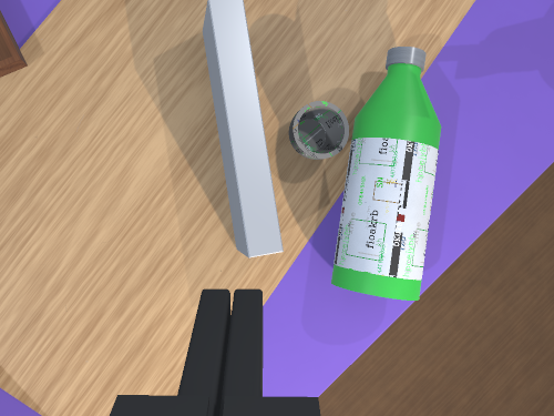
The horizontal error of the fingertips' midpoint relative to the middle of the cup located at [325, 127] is 13 centimetres.
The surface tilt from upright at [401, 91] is 54 deg.
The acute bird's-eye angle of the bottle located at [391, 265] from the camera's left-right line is 81 deg.
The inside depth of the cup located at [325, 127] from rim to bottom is 3 centimetres.
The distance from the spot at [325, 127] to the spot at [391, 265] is 13 centimetres.
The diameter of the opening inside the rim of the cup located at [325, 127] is 4 centimetres.
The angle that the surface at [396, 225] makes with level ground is 8 deg.
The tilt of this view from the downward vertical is 12 deg.
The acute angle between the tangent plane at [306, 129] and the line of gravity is 90 deg.
